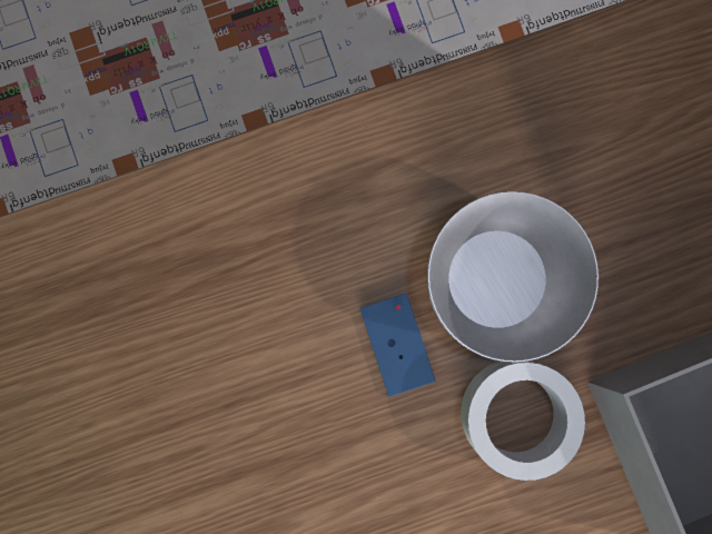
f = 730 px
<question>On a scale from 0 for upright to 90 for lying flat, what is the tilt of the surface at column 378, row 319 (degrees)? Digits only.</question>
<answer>90</answer>
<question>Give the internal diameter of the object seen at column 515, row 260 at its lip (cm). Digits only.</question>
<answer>15</answer>
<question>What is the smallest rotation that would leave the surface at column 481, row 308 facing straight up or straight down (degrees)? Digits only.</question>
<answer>0</answer>
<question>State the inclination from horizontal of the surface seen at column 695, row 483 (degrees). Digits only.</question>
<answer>0</answer>
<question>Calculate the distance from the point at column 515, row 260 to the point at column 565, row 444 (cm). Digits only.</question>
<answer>18</answer>
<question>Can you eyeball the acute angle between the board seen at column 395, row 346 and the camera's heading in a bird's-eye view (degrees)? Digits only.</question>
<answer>19</answer>
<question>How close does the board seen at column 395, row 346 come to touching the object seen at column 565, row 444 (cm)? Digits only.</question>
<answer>3</answer>
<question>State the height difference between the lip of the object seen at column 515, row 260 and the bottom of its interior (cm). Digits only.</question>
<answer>7</answer>
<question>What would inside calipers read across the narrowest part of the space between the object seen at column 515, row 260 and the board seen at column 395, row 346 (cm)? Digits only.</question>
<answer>3</answer>
